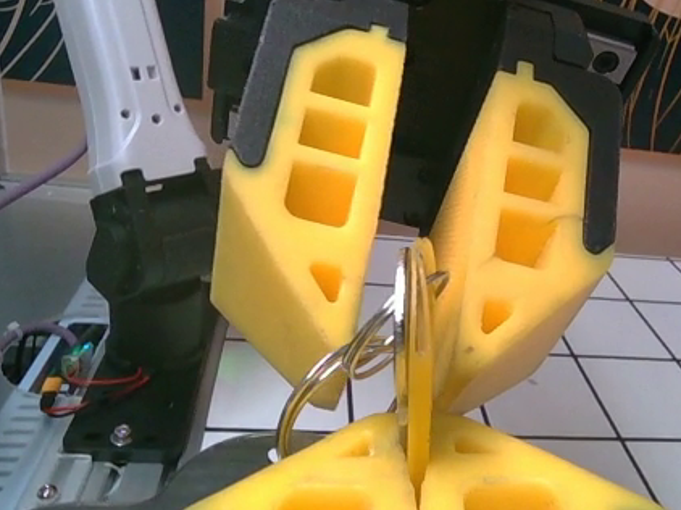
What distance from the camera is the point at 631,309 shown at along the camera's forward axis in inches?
24.81

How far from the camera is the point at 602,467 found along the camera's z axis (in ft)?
1.428

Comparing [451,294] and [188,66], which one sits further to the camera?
[188,66]

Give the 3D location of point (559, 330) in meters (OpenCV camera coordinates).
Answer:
(0.037, 0.013, 0.107)

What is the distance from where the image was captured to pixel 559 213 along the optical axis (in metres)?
0.108

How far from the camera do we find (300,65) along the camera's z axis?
0.113 meters

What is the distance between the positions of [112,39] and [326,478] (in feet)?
1.245

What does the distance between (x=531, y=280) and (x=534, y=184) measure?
21 mm

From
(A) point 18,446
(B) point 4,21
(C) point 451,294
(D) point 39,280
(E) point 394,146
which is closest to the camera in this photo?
(C) point 451,294

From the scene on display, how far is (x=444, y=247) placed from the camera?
0.380 feet

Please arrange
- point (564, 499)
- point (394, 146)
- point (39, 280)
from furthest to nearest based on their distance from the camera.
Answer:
point (39, 280)
point (394, 146)
point (564, 499)

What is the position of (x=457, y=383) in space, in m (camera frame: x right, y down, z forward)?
(0.017, 0.019, 0.093)

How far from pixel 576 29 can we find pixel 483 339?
0.249 ft

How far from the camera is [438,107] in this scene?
0.148 metres

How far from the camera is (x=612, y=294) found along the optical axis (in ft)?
2.143

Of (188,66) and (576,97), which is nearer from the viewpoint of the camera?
(576,97)

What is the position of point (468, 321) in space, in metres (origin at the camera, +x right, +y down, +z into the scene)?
(0.020, 0.010, 0.097)

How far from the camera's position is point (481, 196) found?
0.347 feet

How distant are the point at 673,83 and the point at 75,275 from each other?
2.244 feet

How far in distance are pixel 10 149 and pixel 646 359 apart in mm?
704

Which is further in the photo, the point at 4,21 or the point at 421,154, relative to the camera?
the point at 4,21

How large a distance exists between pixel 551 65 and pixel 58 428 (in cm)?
40.4

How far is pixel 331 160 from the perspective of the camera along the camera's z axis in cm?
10.5
